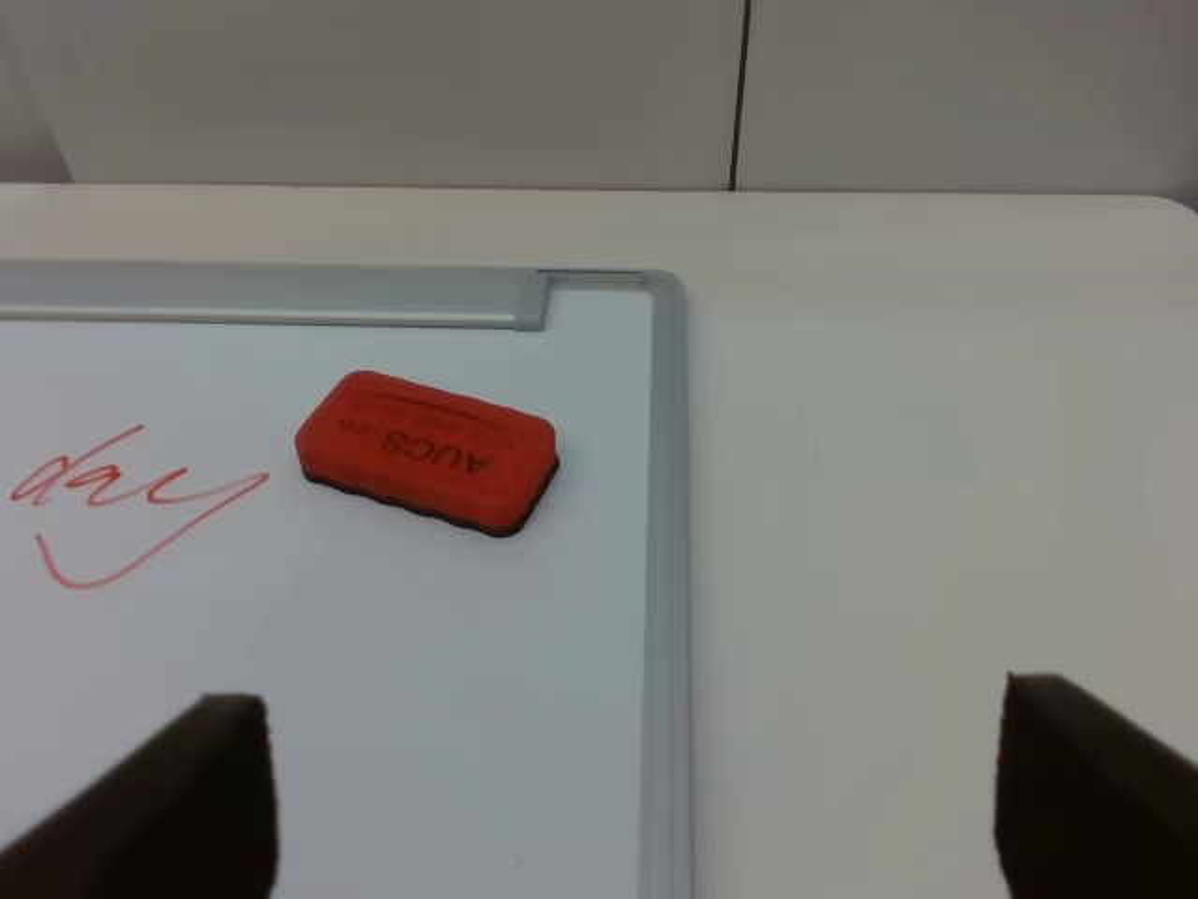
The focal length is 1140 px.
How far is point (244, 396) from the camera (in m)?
0.51
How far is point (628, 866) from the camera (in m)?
0.36
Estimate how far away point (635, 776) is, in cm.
38.0
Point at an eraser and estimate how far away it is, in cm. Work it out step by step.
Position in the image: (463, 459)
Opposite edges: (312, 415), (547, 485)
Apparent size = sqrt((547 - 312)^2 + (485 - 415)^2) = 245 px
Real size ≈ 10.2 cm
Distance = focal length * real size / apparent size = 1140 * 10.2 / 245 = 47.5 cm
